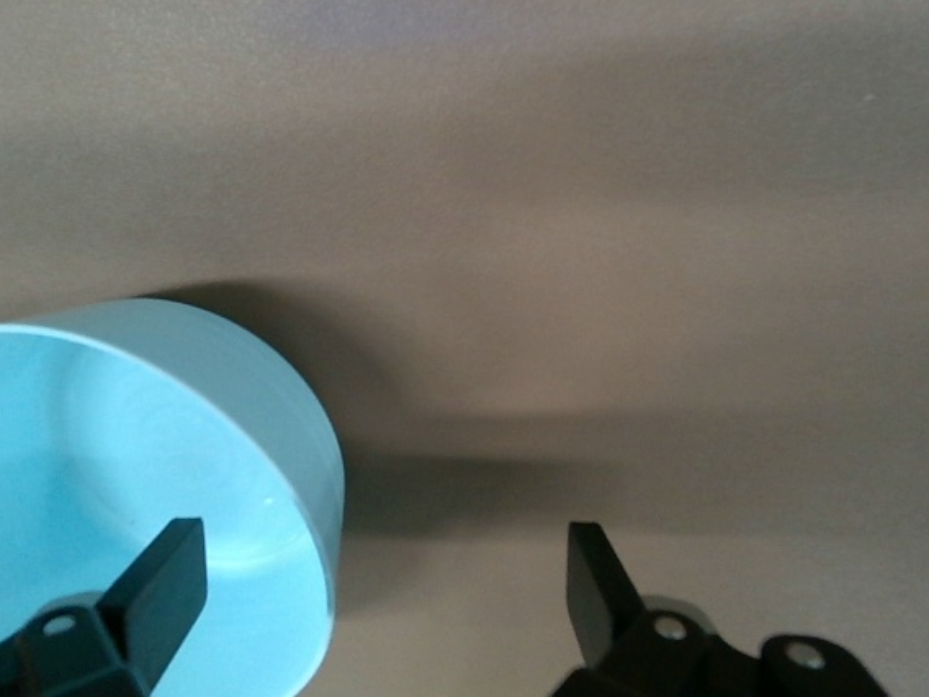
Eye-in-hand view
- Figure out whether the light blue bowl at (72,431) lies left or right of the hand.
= left
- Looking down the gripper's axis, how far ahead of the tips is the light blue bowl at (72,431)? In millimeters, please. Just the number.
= 31
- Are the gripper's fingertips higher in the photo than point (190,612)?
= yes
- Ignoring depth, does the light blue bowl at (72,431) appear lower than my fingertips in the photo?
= no
